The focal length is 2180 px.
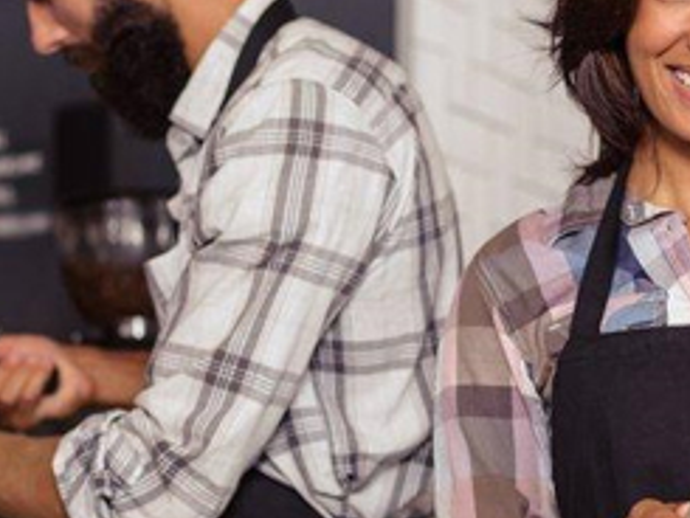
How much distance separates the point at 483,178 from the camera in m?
3.75

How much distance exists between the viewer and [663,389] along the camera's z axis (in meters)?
1.70

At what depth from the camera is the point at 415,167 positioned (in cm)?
223

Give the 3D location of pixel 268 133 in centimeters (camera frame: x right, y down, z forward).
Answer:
(-8, -12, 216)

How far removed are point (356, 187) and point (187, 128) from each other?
269 mm

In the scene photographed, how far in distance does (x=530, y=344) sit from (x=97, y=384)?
97 centimetres

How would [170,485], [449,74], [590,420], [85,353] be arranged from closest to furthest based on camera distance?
[590,420] < [170,485] < [85,353] < [449,74]

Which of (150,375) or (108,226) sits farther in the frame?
(108,226)

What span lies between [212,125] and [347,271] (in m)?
0.24

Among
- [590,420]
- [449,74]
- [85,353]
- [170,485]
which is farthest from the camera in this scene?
[449,74]

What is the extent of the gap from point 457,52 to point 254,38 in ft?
4.44

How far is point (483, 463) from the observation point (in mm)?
1788

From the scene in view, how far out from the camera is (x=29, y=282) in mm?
3806

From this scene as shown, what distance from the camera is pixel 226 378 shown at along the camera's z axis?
2096mm

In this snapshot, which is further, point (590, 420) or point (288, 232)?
point (288, 232)

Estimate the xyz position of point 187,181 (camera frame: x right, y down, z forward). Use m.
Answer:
(-0.17, -0.08, 2.34)

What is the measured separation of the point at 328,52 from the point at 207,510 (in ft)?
1.60

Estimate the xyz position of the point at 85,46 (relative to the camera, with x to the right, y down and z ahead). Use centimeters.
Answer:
(-30, -24, 250)

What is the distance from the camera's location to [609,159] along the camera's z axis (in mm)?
1878

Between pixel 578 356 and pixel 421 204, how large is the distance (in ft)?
1.72

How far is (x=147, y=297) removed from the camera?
302cm

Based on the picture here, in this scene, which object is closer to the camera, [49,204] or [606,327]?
[606,327]

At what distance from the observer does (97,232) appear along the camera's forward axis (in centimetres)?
302
